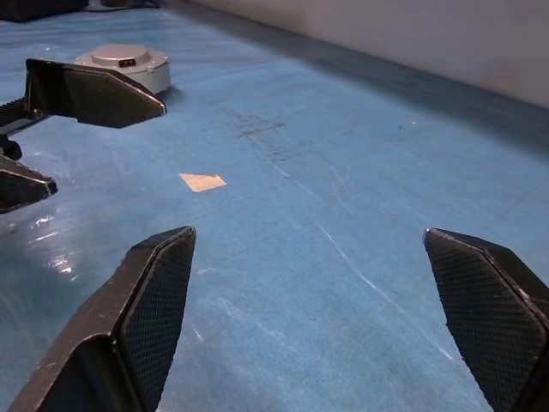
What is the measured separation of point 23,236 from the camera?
19.7cm

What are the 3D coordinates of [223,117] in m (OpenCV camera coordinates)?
(-0.050, -0.093, 0.343)

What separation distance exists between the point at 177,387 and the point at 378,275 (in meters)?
0.116

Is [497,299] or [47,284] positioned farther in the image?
[47,284]

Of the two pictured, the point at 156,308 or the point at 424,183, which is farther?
the point at 424,183

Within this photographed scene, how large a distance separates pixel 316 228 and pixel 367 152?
0.120 m

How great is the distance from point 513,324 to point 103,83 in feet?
0.583

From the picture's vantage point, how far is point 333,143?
1.009 ft

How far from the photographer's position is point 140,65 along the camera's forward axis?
33.8cm

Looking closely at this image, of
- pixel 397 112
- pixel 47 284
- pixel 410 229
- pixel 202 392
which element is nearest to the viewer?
pixel 202 392

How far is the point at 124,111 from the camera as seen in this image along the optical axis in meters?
0.164

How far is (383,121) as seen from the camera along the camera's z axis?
356 millimetres

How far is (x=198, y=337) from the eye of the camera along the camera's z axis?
0.505 feet

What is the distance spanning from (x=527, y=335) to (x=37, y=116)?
20.4cm

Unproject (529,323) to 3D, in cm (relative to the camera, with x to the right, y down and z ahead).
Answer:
(4.8, 2.1, 6.2)

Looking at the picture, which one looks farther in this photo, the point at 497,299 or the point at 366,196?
the point at 366,196

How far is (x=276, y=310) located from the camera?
6.58 inches

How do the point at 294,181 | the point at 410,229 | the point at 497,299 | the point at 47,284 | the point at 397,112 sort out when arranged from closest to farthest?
1. the point at 497,299
2. the point at 47,284
3. the point at 410,229
4. the point at 294,181
5. the point at 397,112

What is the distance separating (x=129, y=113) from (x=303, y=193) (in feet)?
0.414

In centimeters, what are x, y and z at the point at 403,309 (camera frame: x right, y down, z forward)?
(6.7, 5.1, 17.1)

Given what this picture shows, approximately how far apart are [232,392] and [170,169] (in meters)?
0.174

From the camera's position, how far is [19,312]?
0.520 feet

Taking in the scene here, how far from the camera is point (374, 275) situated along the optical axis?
0.613ft
